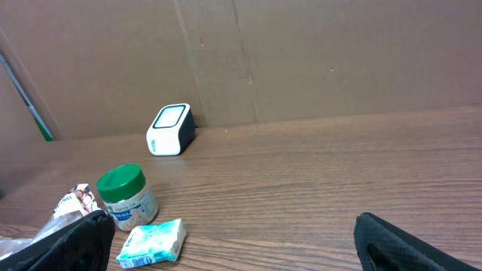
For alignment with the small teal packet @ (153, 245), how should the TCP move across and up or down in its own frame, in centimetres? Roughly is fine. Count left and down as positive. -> [11, 18]
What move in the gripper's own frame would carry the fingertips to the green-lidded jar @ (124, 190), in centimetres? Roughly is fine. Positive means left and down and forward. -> [16, 14, 21]
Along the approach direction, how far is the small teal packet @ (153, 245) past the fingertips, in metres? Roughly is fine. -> 0.14
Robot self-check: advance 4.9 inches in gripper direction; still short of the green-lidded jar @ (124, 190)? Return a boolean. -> true
